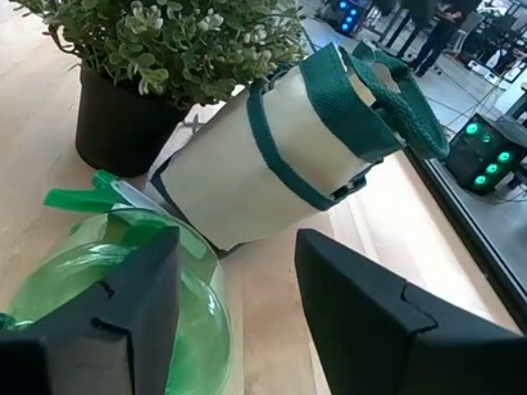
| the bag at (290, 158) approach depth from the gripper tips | 0.10 metres |
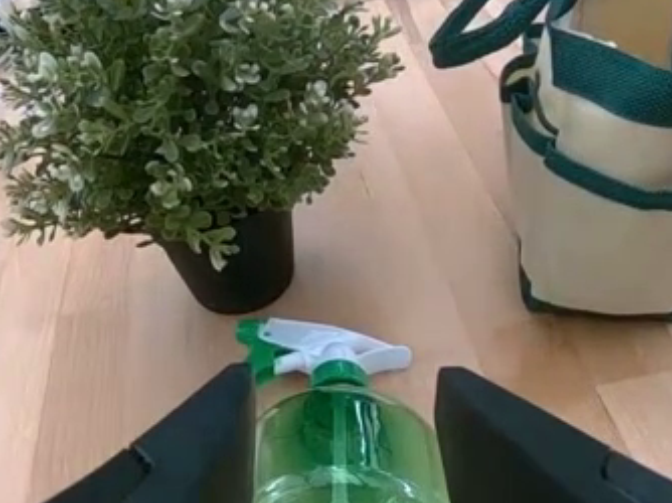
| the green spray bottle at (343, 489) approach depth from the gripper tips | 0.07 metres |
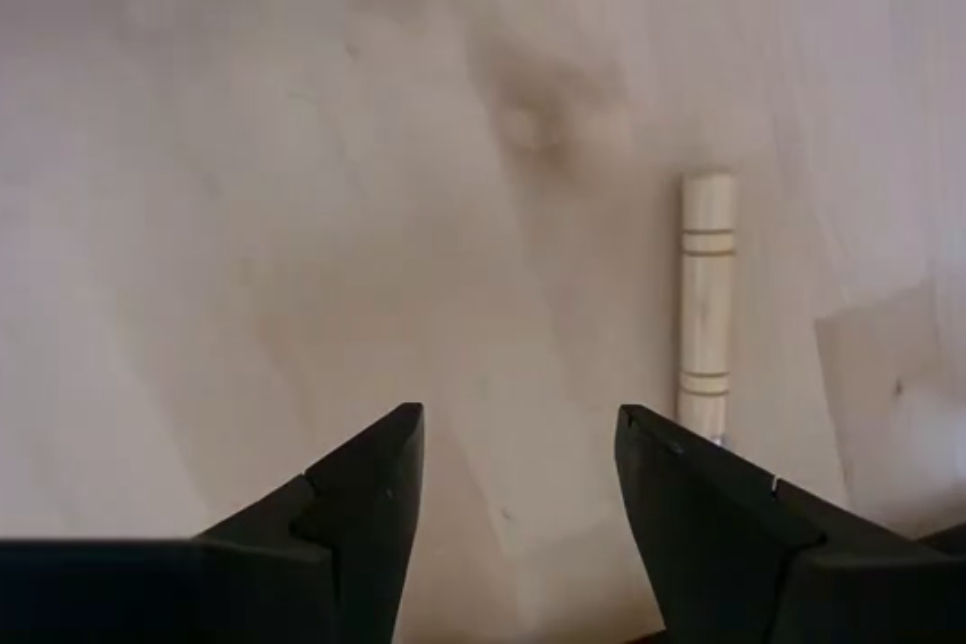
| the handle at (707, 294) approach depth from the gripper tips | 0.10 metres |
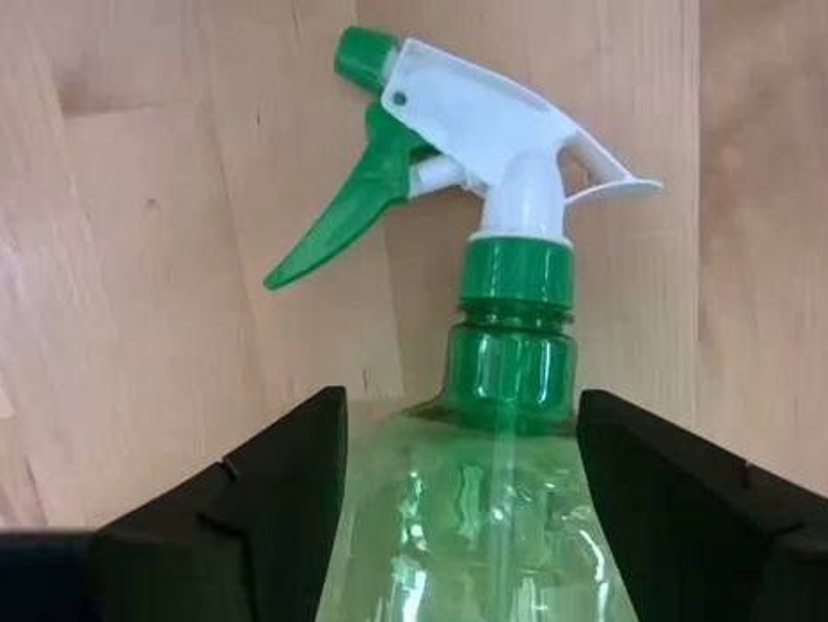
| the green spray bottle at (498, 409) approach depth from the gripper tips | 0.01 metres |
